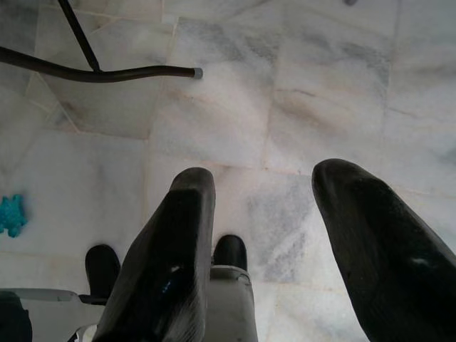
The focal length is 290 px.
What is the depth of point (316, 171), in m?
0.099
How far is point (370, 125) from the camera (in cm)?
71.1
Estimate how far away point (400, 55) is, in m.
0.745
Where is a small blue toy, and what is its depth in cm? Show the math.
Location: (13, 219)
Edge pixels: (13, 196), (13, 237)
Size in pixels = 237 - 196 = 41 px
Physical size ≈ 9.1 cm
Depth = focal length * physical size / size in pixels = 290 * 9.1 / 41 = 64.4 cm
